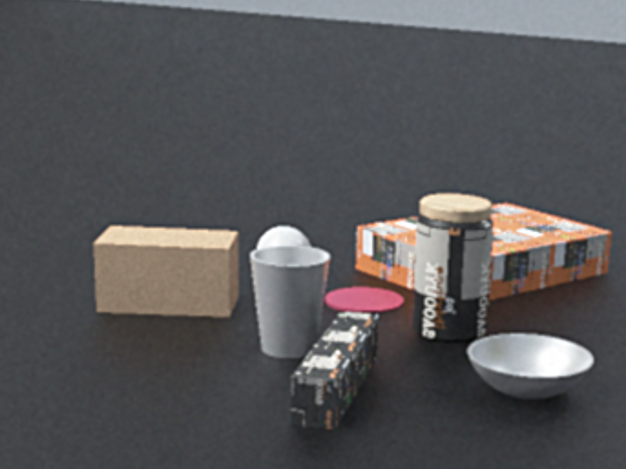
distance camera to the bowl at column 530, row 362 (centimetres) = 117
Euclidean the cup at column 289, row 298–the box at column 166, row 270 (centimetres) = 20
viewer distance to the jar at column 453, row 267 (centimetres) = 123
the bowl at column 530, row 362 distance from the jar at column 453, row 267 (centimetres) = 14
the spot at pixel column 400, row 267 camera range (centimetres) = 146
farther of the spot at pixel column 261, row 323 and the spot at pixel column 318, row 380 = spot at pixel column 261, row 323
viewer distance to the box at column 166, row 270 (centimetres) = 132
